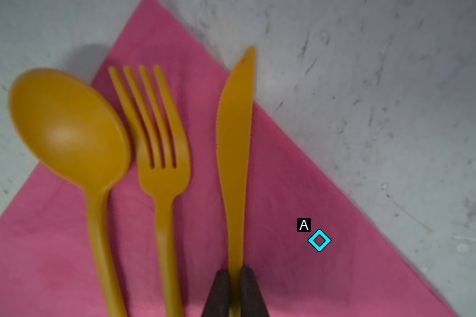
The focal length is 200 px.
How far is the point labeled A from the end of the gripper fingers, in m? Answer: It's 0.045 meters.
